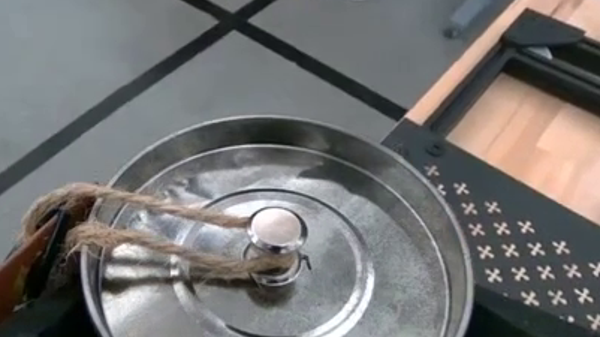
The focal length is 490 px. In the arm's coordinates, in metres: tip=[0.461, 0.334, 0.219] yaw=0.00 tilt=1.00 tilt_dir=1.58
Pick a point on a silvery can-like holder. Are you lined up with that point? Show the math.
Silvery can-like holder: pixel (279, 294)
Where the gripper would land if lowered vertically: (273, 300)
Offset right in the picture: about 0.000 m
Offset up in the picture: about -0.005 m
Picture right, in the arm's axes = (cos(yaw), sin(yaw)) = (cos(0.00), sin(0.00)) = (1.000, 0.000)
Picture up, in the arm's axes = (-sin(yaw), cos(yaw)) = (0.000, 1.000)
Move = offset right * picture right + offset up * picture up = 0.000 * (1.000, 0.000) + (-0.005) * (0.000, 1.000) = (0.000, -0.005) m
New position = tip + move = (0.461, 0.334) + (0.000, -0.005) = (0.461, 0.329) m
Length of the move = sqrt(0.000^2 + (-0.005)^2) = 0.005 m
Lined up (within 0.02 m)? 0.005 < 0.02, so yes
